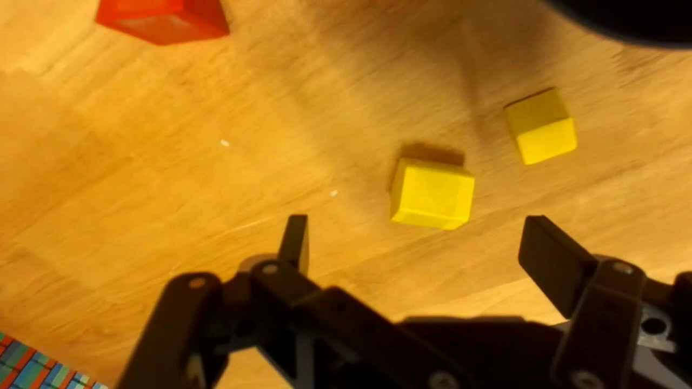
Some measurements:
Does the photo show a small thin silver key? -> no
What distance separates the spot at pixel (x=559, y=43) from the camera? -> 19.9 centimetres
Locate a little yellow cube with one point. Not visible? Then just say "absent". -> (x=540, y=129)
